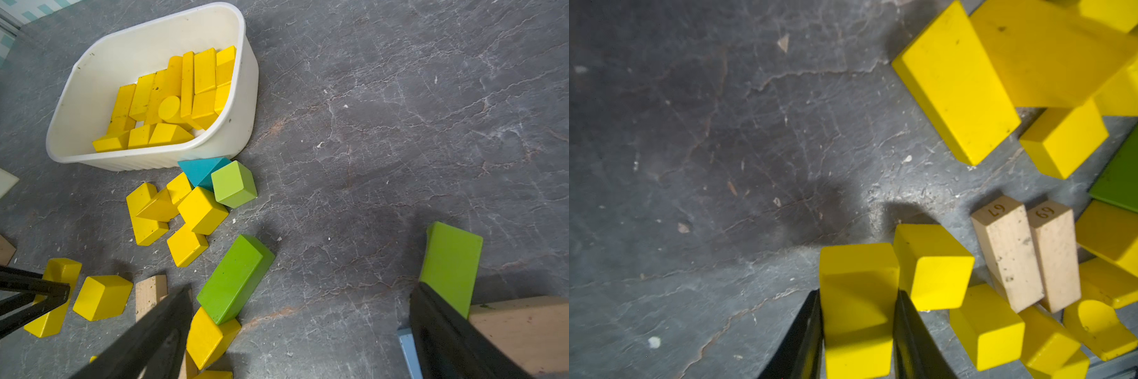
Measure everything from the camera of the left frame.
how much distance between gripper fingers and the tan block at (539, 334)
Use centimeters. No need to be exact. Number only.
14
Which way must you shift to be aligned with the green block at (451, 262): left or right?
right
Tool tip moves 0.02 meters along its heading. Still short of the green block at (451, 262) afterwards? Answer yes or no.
yes
